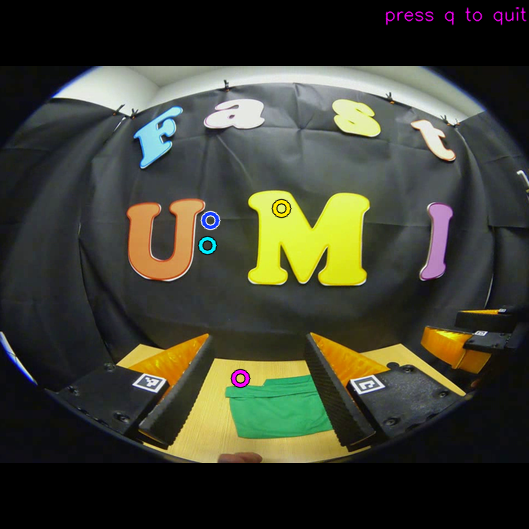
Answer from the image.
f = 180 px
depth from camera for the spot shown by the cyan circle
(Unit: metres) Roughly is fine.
0.40 m
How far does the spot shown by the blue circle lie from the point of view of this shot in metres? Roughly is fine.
0.39 m
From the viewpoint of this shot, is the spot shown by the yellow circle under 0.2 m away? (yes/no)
no
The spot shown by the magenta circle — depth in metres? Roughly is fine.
0.41 m
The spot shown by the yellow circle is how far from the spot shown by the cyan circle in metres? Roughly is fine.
0.20 m
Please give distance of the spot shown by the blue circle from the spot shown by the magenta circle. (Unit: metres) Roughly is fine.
0.50 m
